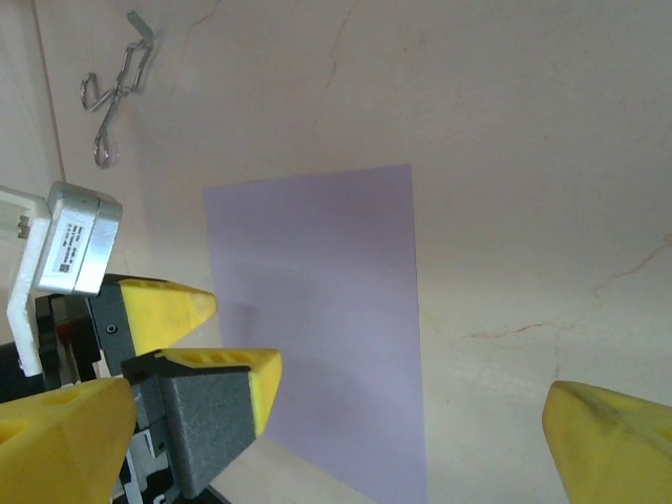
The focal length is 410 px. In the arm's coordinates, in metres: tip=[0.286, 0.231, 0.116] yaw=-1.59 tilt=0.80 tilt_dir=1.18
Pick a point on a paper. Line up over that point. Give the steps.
Paper: at (313, 252)
Where the gripper would land: (515, 298)
Gap right in the picture ≈ -0.119 m
Gap up in the picture ≈ 0.002 m
Picture right, in the arm's axes = (cos(yaw), sin(yaw)) = (cos(-1.59), sin(-1.59)) = (-0.019, -1.000)
Picture up, in the arm's axes = (-sin(yaw), cos(yaw)) = (1.000, -0.019)
Move = gap right × picture right + gap up × picture up = -0.119 × (-0.019, -1.000) + 0.002 × (1.000, -0.019) = (0.004, 0.119) m
New position = tip + move = (0.286, 0.231) + (0.004, 0.119) = (0.290, 0.350) m
Distance to move = √(0.004² + 0.119²) = 0.119 m
Lined up already (within 0.02 m)? 0.119 ≥ 0.02, so no
